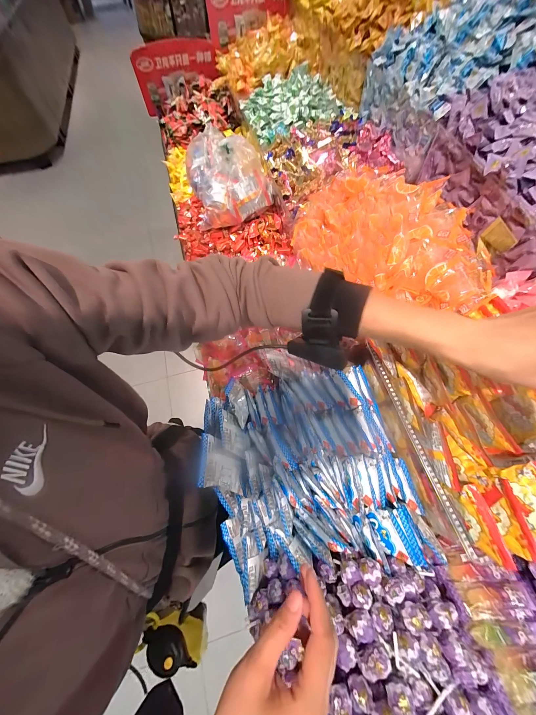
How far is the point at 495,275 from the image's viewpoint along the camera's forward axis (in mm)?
395

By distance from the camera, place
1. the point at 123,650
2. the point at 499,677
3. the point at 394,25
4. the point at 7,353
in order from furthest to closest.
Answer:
the point at 394,25, the point at 499,677, the point at 123,650, the point at 7,353

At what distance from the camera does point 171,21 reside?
132.1 centimetres

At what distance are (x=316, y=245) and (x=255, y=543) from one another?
1.610 feet

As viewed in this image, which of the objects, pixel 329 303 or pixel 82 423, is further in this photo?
pixel 329 303

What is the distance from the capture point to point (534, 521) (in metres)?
0.261

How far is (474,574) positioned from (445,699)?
14.4cm

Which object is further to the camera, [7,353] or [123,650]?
[123,650]

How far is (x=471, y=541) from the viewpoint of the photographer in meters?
0.277

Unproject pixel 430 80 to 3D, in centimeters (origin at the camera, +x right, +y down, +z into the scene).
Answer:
(28.9, -49.3, 44.6)

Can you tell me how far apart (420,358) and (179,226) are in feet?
2.216

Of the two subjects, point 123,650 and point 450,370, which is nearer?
point 123,650

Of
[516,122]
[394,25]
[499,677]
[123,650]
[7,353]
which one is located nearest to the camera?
[7,353]

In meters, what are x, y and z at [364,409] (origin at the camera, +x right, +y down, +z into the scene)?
(0.159, 0.084, 0.409)

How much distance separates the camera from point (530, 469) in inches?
10.39

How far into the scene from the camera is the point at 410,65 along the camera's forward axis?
45.4cm

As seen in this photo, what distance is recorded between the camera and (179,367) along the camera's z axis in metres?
1.519

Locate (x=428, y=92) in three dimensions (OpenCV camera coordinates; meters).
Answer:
(0.278, -0.459, 0.433)

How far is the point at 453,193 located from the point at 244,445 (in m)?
0.560

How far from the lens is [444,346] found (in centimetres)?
21.4

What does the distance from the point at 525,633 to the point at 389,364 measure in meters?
0.366

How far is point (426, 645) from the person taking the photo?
0.917 feet

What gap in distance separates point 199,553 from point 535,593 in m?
0.469
